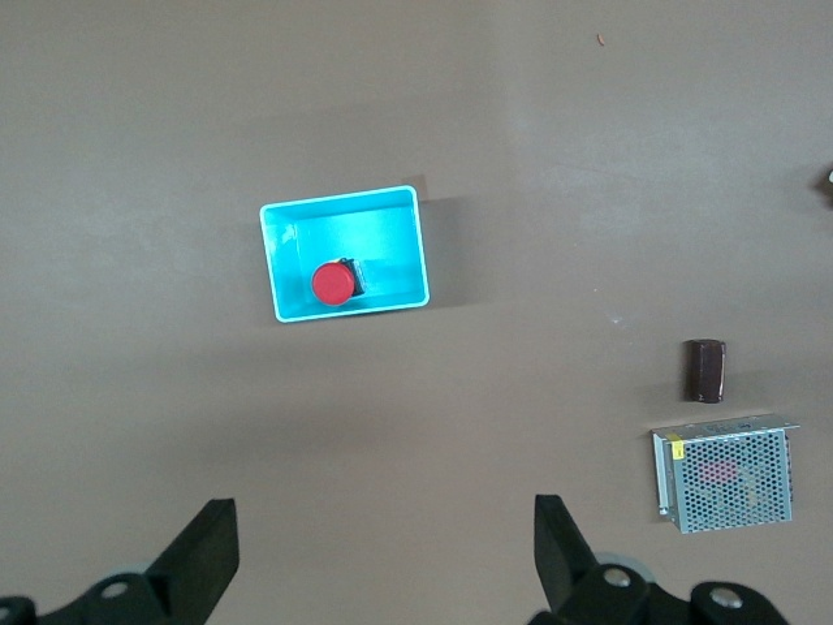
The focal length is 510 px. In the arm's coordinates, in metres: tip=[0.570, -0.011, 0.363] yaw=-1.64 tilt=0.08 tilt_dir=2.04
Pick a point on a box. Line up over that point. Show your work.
Box: at (289, 280)
Going straight down, the gripper lands at: (436, 330)
Error right in the picture ≈ -0.142 m
Error up in the picture ≈ 0.057 m
Picture right, in the arm's axes = (cos(yaw), sin(yaw)) = (cos(-1.64), sin(-1.64)) = (-0.069, -0.998)
Picture up, in the arm's axes = (-sin(yaw), cos(yaw)) = (0.998, -0.069)
Move = error right · picture right + error up · picture up = -0.142 · (-0.069, -0.998) + 0.057 · (0.998, -0.069) = (0.067, 0.138) m
Target = tip + move = (0.570, -0.011) + (0.067, 0.138) = (0.637, 0.127) m
Distance to move = √(0.067² + 0.138²) = 0.153 m
Lined up to begin with (within 0.02 m)? 0.153 ≥ 0.02, so no
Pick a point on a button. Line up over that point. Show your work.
Button: at (332, 284)
Going straight down, the gripper lands at: (436, 330)
Error right in the picture ≈ -0.090 m
Error up in the picture ≈ 0.056 m
Picture right, in the arm's axes = (cos(yaw), sin(yaw)) = (cos(-1.64), sin(-1.64)) = (-0.069, -0.998)
Picture up, in the arm's axes = (-sin(yaw), cos(yaw)) = (0.998, -0.069)
Move = error right · picture right + error up · picture up = -0.090 · (-0.069, -0.998) + 0.056 · (0.998, -0.069) = (0.062, 0.086) m
Target = tip + move = (0.570, -0.011) + (0.062, 0.086) = (0.632, 0.075) m
Distance to move = √(0.062² + 0.086²) = 0.106 m
Lined up to begin with (within 0.02 m)? 0.106 ≥ 0.02, so no
